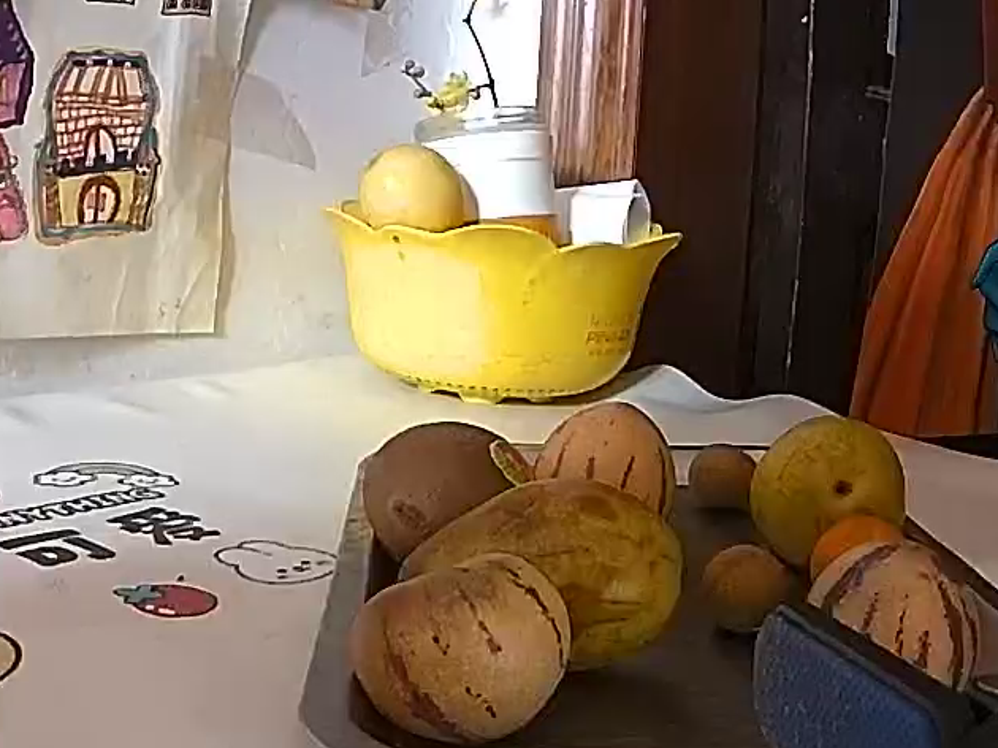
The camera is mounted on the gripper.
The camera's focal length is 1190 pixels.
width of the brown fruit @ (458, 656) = 2 inches
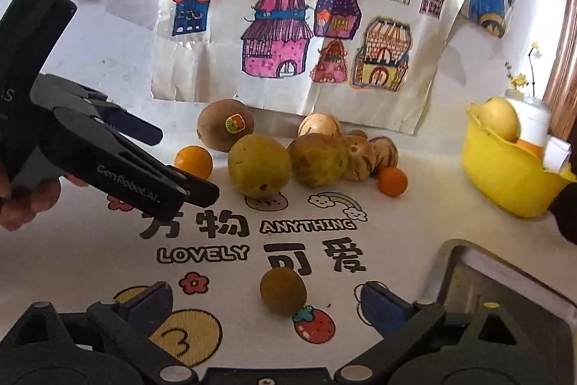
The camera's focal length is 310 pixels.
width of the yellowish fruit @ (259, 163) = 2 inches
